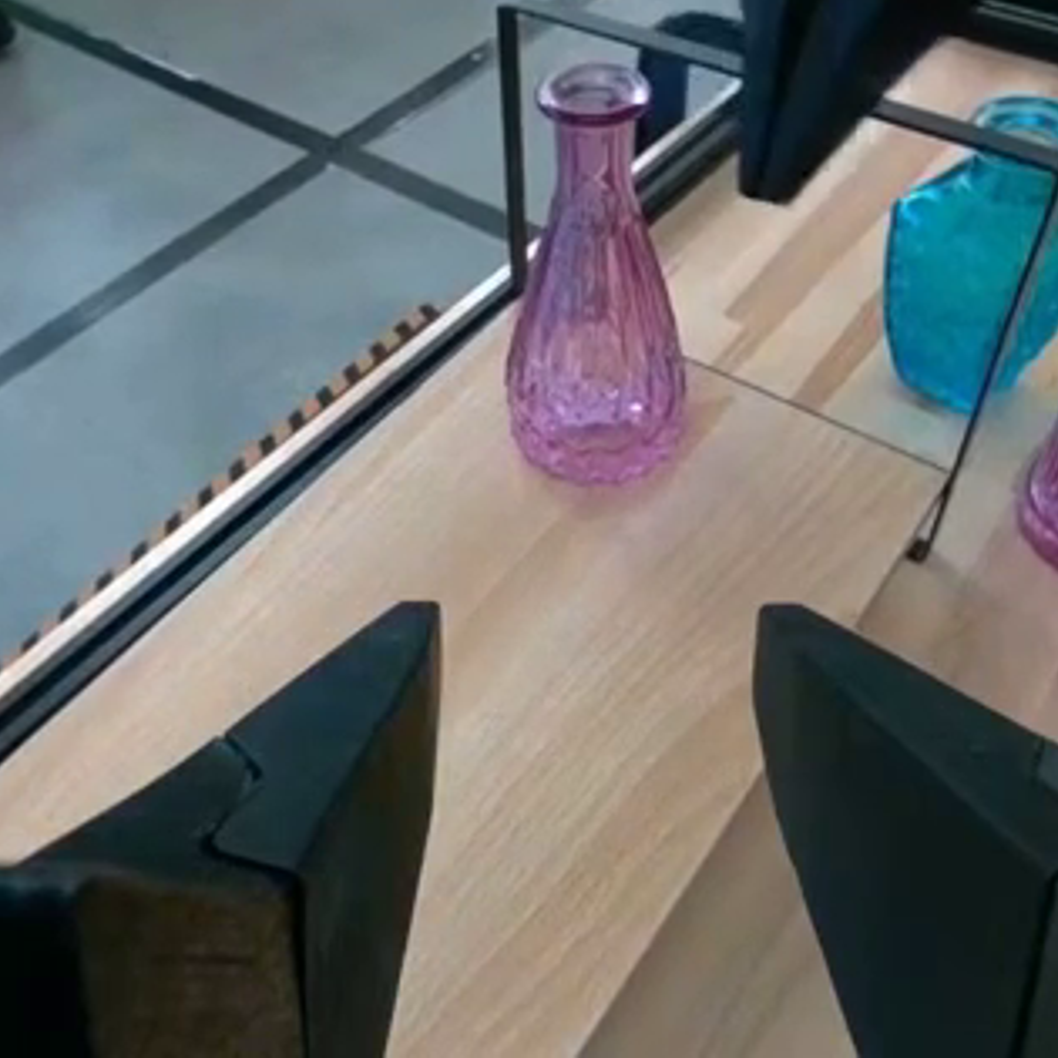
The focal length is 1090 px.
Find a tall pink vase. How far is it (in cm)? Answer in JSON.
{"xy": [589, 303], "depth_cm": 39.7}
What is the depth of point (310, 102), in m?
2.40
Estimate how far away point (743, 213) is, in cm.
59.5
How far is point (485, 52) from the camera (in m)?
2.52
